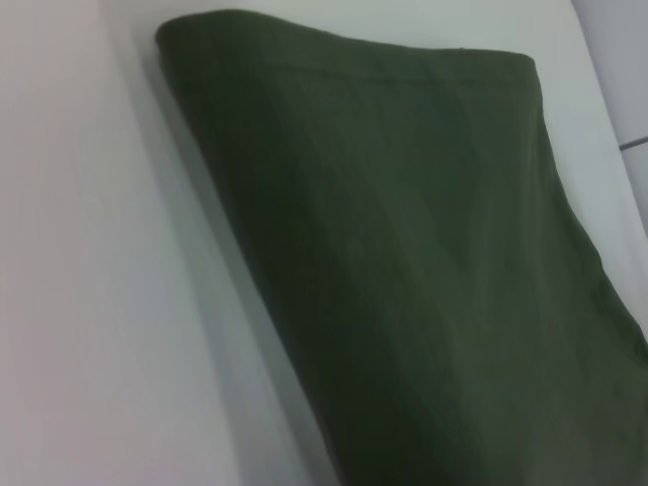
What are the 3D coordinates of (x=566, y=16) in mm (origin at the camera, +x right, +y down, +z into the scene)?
(256, -237, 641)

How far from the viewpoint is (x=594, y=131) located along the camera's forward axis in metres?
0.599

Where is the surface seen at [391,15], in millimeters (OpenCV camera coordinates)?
(38, -120, 322)

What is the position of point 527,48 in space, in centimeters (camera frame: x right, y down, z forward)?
(16.7, -15.9, 49.6)

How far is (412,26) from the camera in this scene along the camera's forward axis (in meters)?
0.339

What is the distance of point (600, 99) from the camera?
2.149 ft

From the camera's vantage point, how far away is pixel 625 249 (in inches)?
22.19

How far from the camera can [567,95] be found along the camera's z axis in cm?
55.6

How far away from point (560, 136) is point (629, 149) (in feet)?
0.690

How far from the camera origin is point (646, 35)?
0.647m

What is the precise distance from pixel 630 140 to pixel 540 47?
0.205 meters

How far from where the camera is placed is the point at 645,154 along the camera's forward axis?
25.80 inches

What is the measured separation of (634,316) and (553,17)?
290mm

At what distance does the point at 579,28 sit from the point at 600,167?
0.191m

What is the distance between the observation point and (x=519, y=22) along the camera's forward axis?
1.644 ft

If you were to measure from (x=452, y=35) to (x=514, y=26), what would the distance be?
136mm

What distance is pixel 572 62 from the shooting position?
604 mm
